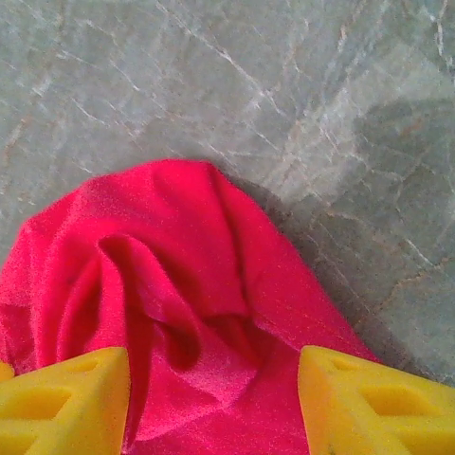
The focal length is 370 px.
Give the up/down error between the gripper's forward axis and the red cloth @ (156, 261), measured in the wrist camera view.
Answer: Nudge it 0.4 inches up.
For this image, determine the depth of the red cloth @ (156, 261).
Answer: Its depth is about 4.7 inches.
gripper has to go left to reach the red cloth @ (156, 261)? (yes/no)
Answer: Yes
